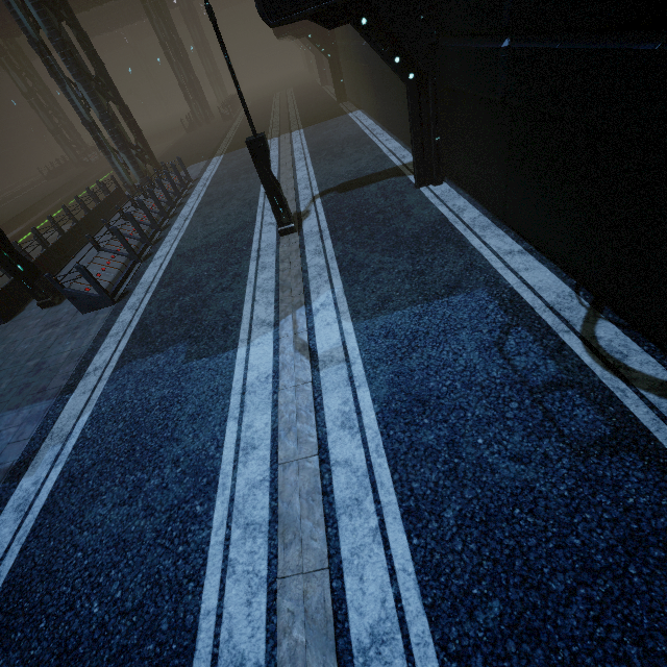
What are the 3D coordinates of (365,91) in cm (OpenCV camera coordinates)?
(166, -1266, 1742)

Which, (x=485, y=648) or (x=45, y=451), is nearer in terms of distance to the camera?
(x=485, y=648)

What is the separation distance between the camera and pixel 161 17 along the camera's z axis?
2794cm

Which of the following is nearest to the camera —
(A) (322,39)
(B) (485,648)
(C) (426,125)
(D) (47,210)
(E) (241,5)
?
(B) (485,648)

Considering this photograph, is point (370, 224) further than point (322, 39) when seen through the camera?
No

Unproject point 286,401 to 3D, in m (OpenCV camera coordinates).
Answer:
(-0.73, 1.05, 5.11)

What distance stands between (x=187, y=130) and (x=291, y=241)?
105 ft

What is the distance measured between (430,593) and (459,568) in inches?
13.6

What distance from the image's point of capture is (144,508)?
4.44 metres

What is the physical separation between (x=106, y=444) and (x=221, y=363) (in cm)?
218

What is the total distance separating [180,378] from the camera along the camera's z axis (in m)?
6.16

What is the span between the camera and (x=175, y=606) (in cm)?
352

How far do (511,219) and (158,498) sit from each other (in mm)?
7871

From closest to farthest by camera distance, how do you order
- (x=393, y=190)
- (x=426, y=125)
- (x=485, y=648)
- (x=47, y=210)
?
(x=485, y=648), (x=426, y=125), (x=393, y=190), (x=47, y=210)

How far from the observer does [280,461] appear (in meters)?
4.40

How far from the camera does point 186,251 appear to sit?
34.7ft

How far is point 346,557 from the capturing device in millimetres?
3469

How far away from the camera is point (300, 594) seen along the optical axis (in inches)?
130

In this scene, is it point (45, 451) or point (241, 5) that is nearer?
point (45, 451)

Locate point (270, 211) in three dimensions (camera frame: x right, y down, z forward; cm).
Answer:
(-214, -415, 1130)

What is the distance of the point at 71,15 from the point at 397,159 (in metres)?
17.1

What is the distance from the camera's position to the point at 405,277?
6648mm

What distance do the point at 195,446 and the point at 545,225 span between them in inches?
267
